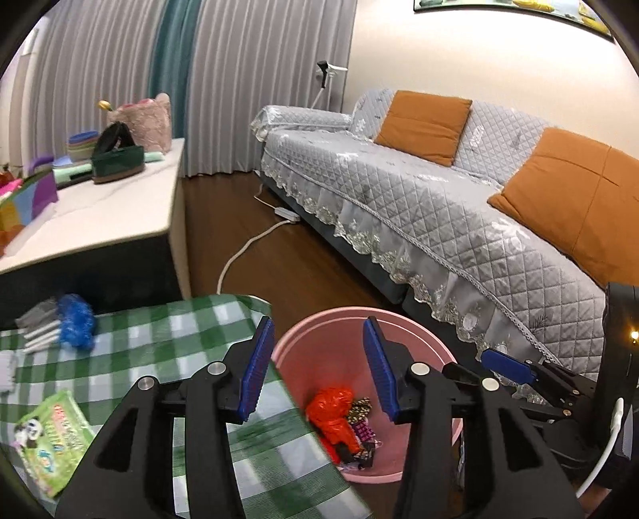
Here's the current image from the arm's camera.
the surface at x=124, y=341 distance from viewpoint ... 199 millimetres
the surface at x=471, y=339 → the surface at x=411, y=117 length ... 1141 millimetres
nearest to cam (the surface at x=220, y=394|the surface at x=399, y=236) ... the surface at x=220, y=394
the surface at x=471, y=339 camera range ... 460 millimetres
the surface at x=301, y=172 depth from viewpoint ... 1041 millimetres
